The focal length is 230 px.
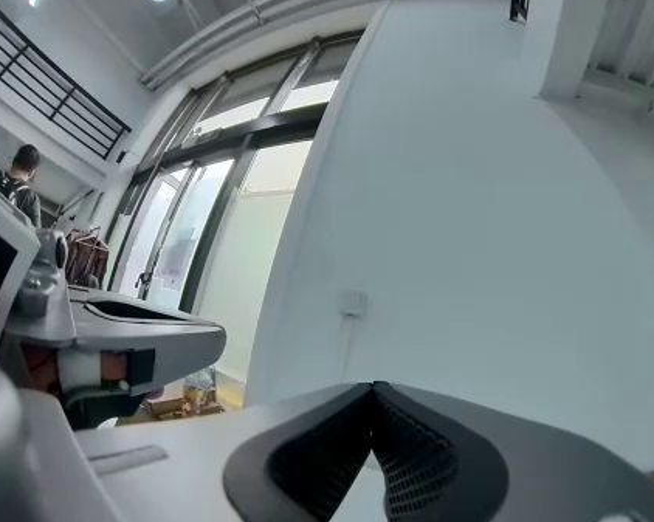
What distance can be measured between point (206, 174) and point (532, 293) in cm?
268.2

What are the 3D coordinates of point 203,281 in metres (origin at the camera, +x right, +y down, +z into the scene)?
(-0.930, 0.145, 1.716)

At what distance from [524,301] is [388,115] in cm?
107.3

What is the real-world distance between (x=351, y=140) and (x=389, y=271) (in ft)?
2.377

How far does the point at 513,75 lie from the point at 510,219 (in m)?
1.015

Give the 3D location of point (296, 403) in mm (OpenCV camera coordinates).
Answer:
(-14, 57, 86)

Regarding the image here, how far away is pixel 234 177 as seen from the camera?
1908 millimetres

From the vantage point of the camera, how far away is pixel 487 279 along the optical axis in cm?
64.9

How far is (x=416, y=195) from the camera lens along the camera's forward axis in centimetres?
85.7

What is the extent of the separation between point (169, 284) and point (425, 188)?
2069mm

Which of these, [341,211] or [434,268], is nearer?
[434,268]

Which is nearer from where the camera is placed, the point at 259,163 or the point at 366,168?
the point at 366,168

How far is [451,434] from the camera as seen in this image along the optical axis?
0.056m

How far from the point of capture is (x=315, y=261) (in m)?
0.947

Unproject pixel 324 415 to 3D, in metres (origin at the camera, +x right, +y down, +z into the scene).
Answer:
(-0.003, 0.057, 0.077)

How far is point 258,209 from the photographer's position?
1.714 m

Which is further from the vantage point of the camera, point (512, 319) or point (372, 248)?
point (372, 248)

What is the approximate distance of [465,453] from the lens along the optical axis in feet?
0.152

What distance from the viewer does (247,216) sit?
1.750 metres

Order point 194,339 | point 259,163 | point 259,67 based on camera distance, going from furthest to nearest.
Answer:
point 259,67 > point 259,163 > point 194,339

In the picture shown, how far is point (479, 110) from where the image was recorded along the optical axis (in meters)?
0.865

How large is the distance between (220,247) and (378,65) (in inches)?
67.40

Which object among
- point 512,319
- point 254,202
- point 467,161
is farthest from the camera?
point 254,202
